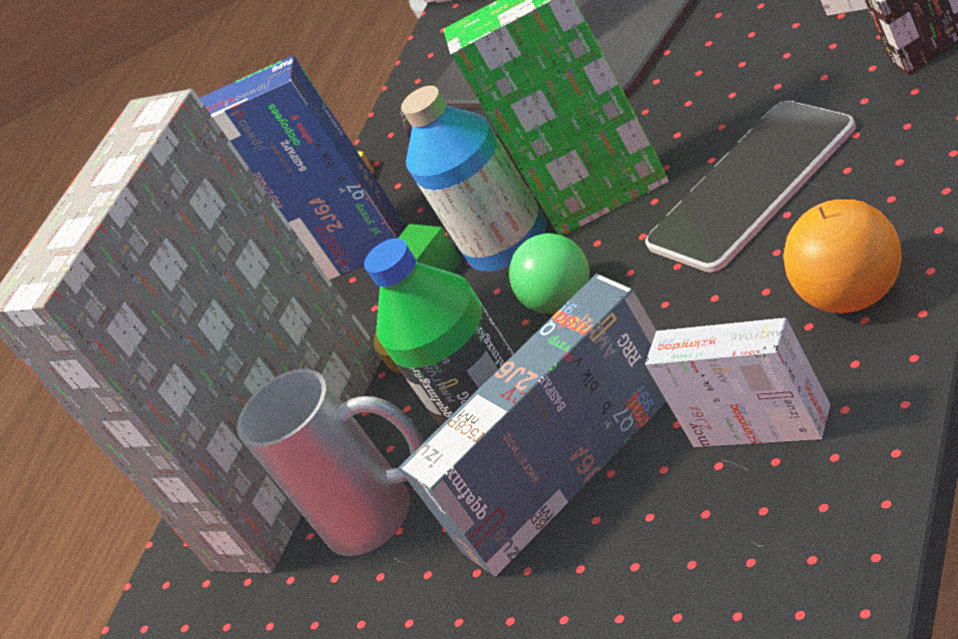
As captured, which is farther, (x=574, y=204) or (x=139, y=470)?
(x=574, y=204)

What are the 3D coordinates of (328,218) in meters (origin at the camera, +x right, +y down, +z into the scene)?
(-0.119, -0.080, 1.384)

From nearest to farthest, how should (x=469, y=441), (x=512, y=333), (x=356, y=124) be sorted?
(x=469, y=441) → (x=512, y=333) → (x=356, y=124)

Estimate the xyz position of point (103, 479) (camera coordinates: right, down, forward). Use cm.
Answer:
(-61.3, 26.1, 285.3)

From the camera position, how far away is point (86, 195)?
3.680ft

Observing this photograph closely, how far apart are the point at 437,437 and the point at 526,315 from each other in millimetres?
219

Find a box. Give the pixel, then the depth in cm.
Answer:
(306, 165), 135.1 cm

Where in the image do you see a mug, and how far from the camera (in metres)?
[328,458], 1.119 metres

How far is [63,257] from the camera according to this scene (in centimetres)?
107.6

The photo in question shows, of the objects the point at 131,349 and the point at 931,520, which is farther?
the point at 131,349

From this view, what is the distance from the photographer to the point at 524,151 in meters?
1.269

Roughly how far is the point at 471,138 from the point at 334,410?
256 millimetres

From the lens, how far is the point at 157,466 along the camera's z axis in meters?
1.141

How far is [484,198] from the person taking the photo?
1284 millimetres

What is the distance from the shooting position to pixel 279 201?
1.373 meters

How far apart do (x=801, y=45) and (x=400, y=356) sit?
44.7cm

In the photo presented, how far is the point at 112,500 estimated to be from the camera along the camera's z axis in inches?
110.21

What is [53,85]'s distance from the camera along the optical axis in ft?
13.238

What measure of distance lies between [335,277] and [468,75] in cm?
26.3
